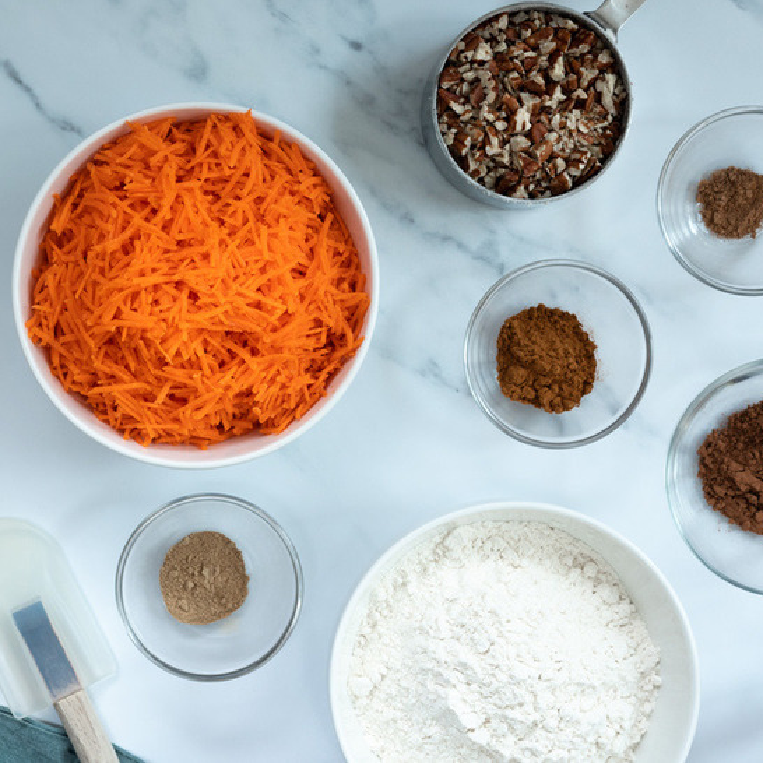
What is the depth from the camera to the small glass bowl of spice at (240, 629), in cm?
91.8
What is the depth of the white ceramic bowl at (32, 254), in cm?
85.2
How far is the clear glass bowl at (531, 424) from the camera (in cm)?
90.5
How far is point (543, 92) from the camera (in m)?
0.871
